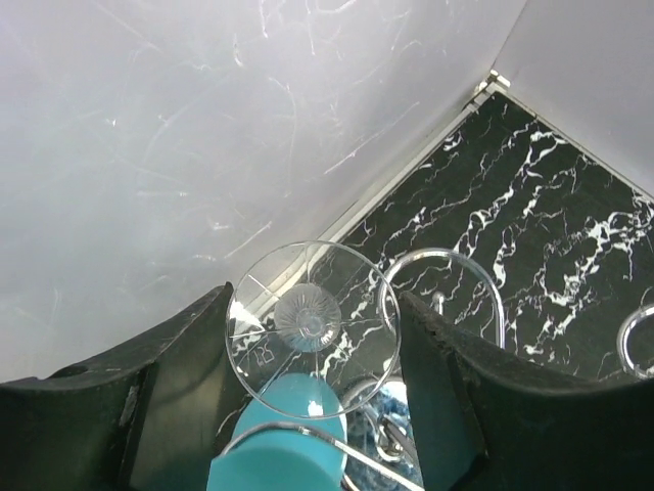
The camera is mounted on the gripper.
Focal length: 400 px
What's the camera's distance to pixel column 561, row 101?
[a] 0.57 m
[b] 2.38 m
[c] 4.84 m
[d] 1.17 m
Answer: [a]
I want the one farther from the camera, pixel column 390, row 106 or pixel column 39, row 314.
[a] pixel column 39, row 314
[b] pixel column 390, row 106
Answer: [b]
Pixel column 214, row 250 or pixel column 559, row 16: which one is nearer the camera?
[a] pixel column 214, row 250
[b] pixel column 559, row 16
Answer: [a]
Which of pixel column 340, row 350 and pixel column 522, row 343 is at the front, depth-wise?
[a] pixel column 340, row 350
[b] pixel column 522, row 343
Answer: [a]
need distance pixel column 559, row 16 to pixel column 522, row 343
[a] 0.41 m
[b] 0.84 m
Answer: [a]
